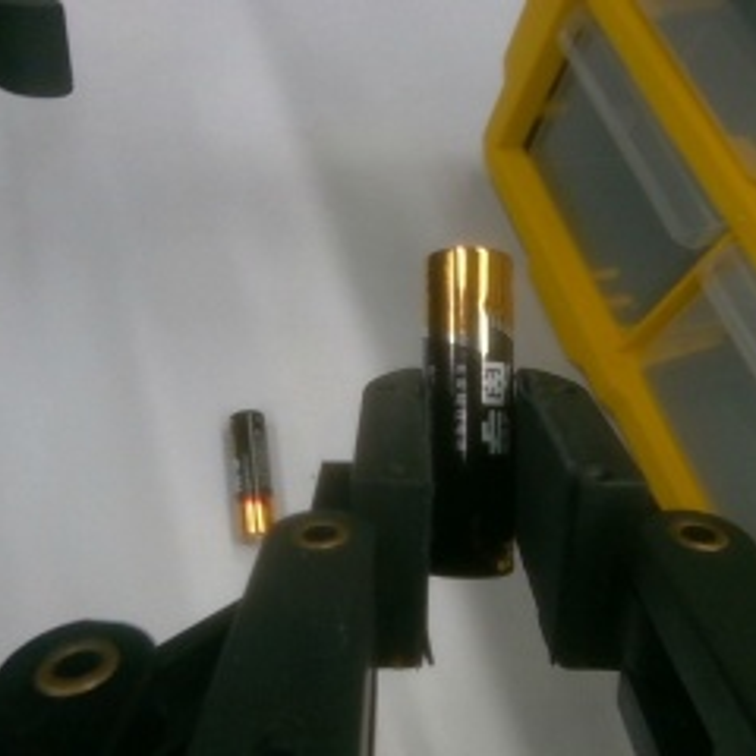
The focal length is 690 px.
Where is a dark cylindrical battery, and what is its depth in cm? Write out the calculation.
Location: (467, 341)
Endpoints: (469, 247), (469, 574)
Span in the image = 574 - 247 = 327 px
Actual span ≈ 4.5 cm
Depth = focal length · actual span / span in the image = 690 · 4.5 / 327 = 9.5 cm
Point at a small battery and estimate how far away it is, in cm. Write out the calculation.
Location: (250, 461)
Endpoints: (247, 410), (256, 539)
Span in the image = √((256 - 247)² + (539 - 410)²) = 129 px
Actual span ≈ 4.8 cm
Depth = focal length · actual span / span in the image = 690 · 4.8 / 129 = 25.7 cm
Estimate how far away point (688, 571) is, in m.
0.062
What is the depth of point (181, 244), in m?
0.304
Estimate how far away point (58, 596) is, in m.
0.231
